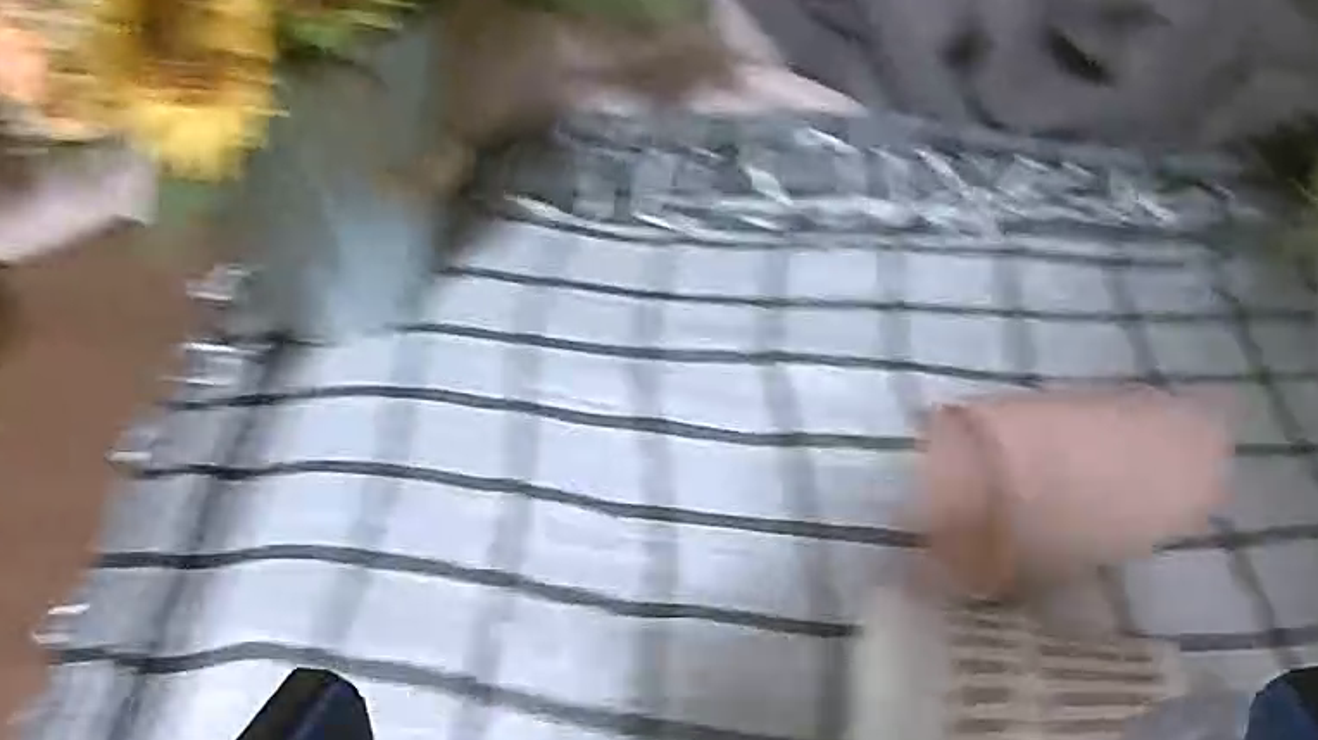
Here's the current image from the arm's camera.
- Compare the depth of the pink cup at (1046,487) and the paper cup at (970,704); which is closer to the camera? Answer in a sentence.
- When the pink cup at (1046,487) and the paper cup at (970,704) are compared by distance to the camera, the closer is the paper cup.
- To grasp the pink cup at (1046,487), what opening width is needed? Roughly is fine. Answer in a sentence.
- From the image, the width of the pink cup at (1046,487) is estimated at 7 centimetres.
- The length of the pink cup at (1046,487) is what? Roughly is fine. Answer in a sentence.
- Measured along its longest side, the pink cup at (1046,487) is about 12 centimetres.
